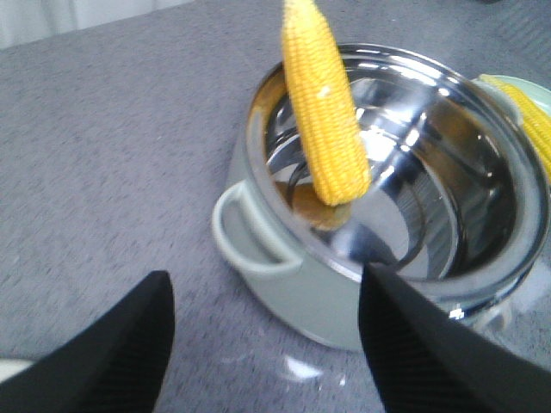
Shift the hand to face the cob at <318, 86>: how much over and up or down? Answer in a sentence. The end effector points straight at the cob at <318, 86> after shifting 1.8 in right and 0.9 in up.
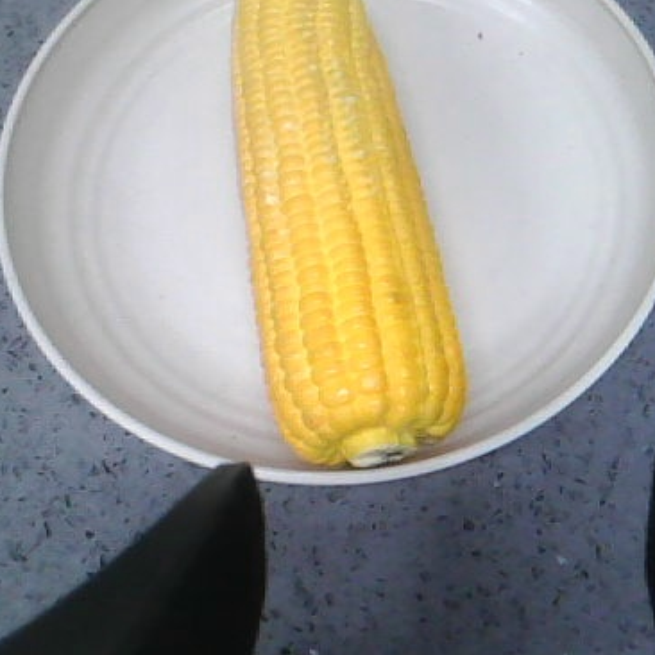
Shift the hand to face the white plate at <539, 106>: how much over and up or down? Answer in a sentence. The end effector points straight at the white plate at <539, 106> after shifting 1.2 in right and 0.9 in up.
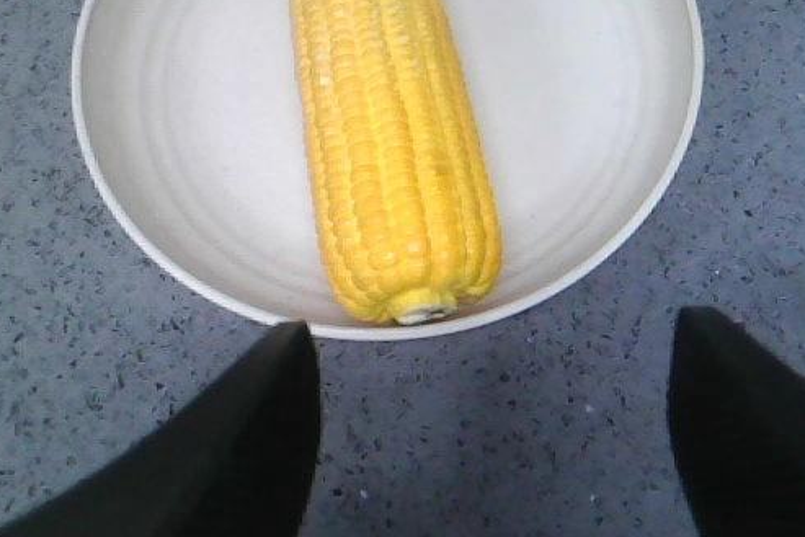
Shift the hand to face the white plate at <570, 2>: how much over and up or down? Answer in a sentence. The end effector points straight at the white plate at <570, 2> after shifting 1.2 in right and 0.8 in up.
